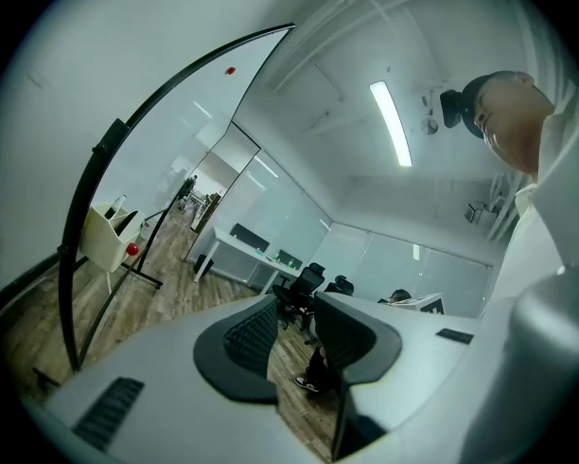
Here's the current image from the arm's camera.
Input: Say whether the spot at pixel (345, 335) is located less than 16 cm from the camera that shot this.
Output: Yes.
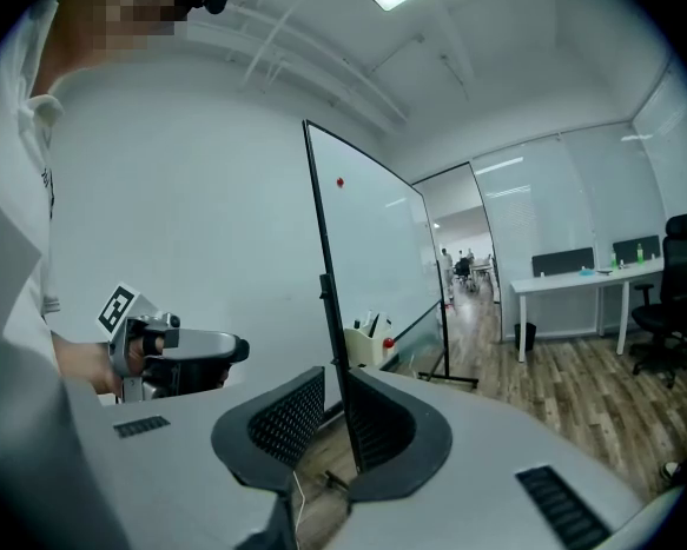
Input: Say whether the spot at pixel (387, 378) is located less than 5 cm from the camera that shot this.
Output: No.
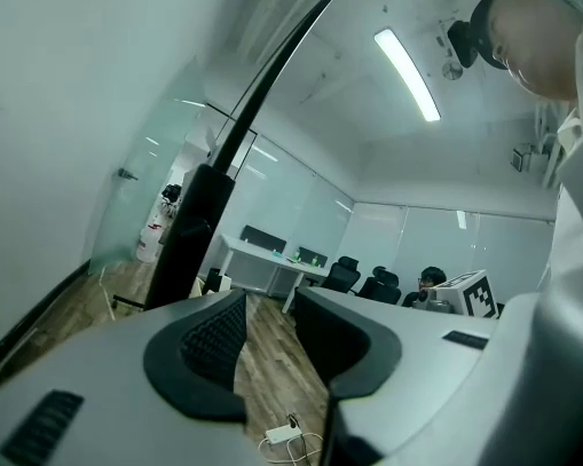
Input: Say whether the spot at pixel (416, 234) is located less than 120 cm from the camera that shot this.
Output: No.
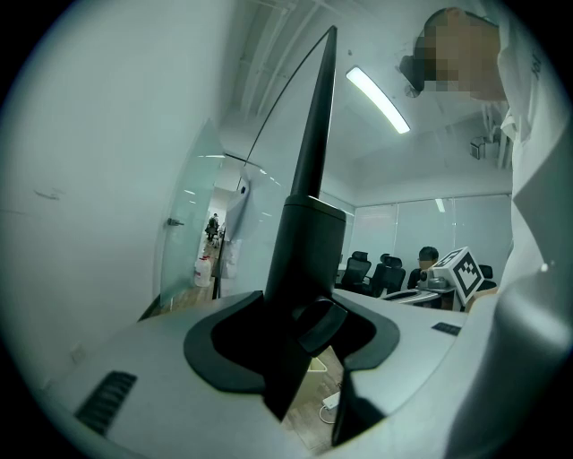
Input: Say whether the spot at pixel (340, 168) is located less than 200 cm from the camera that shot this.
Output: No.
